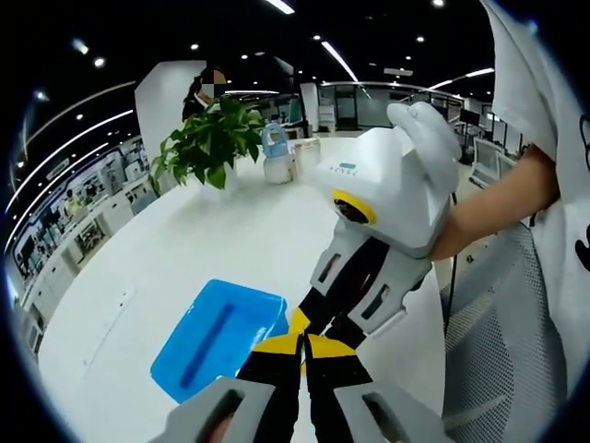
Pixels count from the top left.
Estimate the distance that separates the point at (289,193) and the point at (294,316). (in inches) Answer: 18.5
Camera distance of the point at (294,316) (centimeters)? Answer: 15.5
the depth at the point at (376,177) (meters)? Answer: 0.080
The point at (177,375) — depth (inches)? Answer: 6.3
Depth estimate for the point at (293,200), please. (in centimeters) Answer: 53.6
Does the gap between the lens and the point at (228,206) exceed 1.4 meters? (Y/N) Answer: N.
